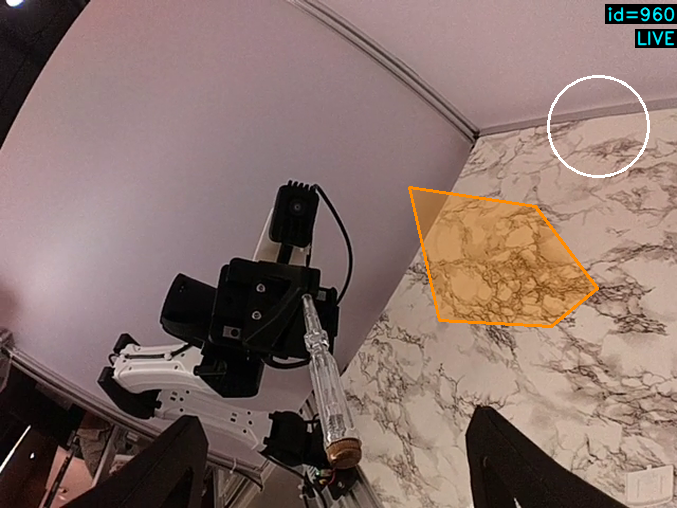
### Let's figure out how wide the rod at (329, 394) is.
0.013m

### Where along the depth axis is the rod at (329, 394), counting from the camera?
0.145m

